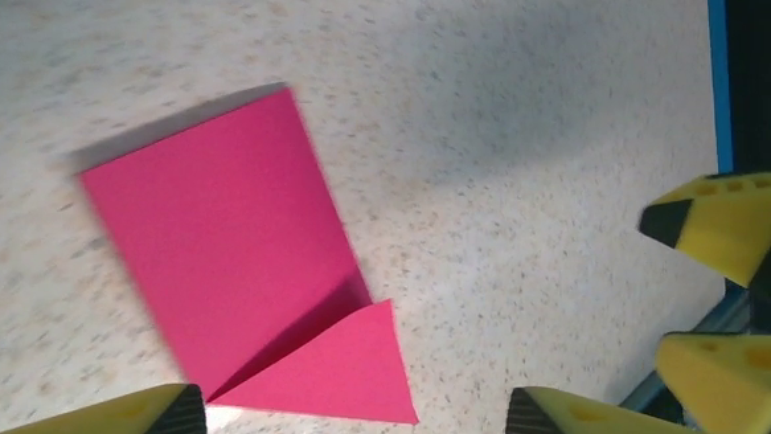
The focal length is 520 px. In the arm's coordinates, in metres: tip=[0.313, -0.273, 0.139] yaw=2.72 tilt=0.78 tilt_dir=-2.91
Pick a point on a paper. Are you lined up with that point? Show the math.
Paper: at (220, 216)
Where the gripper would land, going straight down: (148, 302)
Offset right in the picture ≈ 0.028 m
Offset up in the picture ≈ 0.033 m
Picture right, in the arm's axes = (cos(yaw), sin(yaw)) = (cos(2.72), sin(2.72)) = (-0.912, 0.409)
Picture up, in the arm's axes = (-sin(yaw), cos(yaw)) = (-0.409, -0.912)
Move = offset right · picture right + offset up · picture up = 0.028 · (-0.912, 0.409) + 0.033 · (-0.409, -0.912) = (-0.039, -0.019) m
New position = tip + move = (0.313, -0.273) + (-0.039, -0.019) = (0.274, -0.292) m
Distance to move = √((-0.039)² + (-0.019)²) = 0.043 m
Lined up (within 0.02 m)? 0.043 ≥ 0.02, so no
